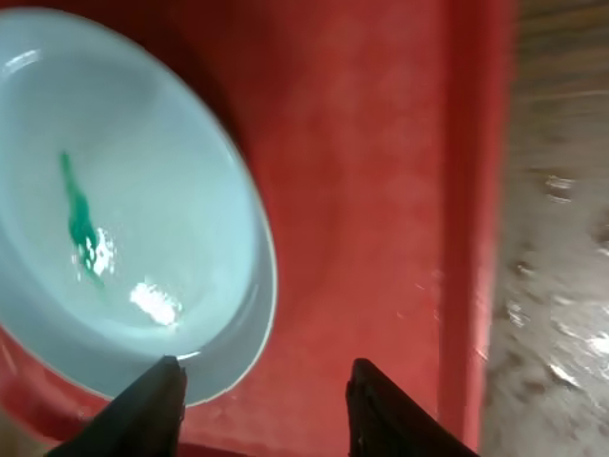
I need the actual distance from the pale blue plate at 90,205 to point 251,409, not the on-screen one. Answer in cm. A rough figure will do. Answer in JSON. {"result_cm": 14}
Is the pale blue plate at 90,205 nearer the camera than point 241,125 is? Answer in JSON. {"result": false}
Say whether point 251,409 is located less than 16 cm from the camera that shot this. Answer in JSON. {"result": false}
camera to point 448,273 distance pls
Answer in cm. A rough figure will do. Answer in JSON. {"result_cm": 16}
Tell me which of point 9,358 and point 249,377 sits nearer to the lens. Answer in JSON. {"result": "point 249,377"}
